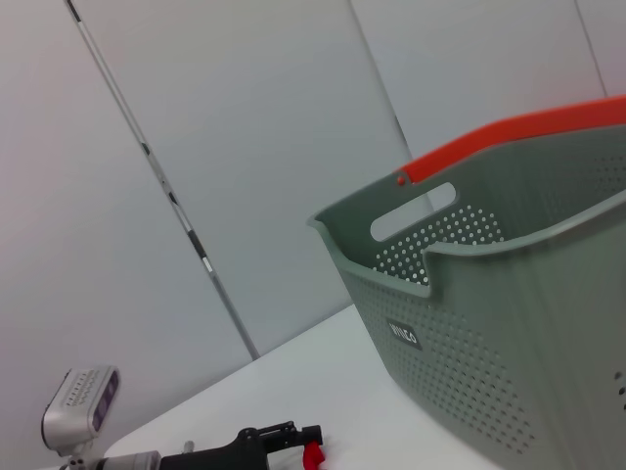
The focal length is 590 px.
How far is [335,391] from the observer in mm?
685

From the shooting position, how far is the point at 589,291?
319mm

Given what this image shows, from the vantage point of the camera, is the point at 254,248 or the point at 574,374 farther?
the point at 254,248

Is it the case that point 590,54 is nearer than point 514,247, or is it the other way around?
point 514,247

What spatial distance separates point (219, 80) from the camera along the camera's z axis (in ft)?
2.763

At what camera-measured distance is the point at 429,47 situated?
2.584 feet

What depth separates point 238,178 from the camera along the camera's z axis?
2.840 feet

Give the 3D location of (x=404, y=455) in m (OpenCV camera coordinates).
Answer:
(0.074, 0.191, 0.521)

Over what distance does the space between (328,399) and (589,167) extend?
1.204 ft

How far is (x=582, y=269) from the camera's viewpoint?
0.314 meters

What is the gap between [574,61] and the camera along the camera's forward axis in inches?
23.71

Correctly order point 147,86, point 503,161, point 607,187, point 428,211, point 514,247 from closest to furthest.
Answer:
1. point 514,247
2. point 607,187
3. point 503,161
4. point 147,86
5. point 428,211

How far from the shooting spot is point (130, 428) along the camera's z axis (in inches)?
34.06

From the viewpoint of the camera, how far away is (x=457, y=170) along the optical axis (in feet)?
2.209

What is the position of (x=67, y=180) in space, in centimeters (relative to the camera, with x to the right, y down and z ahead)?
(-33.6, -7.5, 79.6)

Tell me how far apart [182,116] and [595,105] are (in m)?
0.531

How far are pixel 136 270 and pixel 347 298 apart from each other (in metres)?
0.321

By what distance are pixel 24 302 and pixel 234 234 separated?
0.292 metres

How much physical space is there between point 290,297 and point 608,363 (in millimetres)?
612

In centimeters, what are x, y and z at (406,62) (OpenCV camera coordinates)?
(12.3, -24.7, 84.3)

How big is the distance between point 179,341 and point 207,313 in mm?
56

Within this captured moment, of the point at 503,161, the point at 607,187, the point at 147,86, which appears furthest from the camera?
the point at 147,86

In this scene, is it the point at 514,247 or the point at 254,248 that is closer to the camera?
the point at 514,247
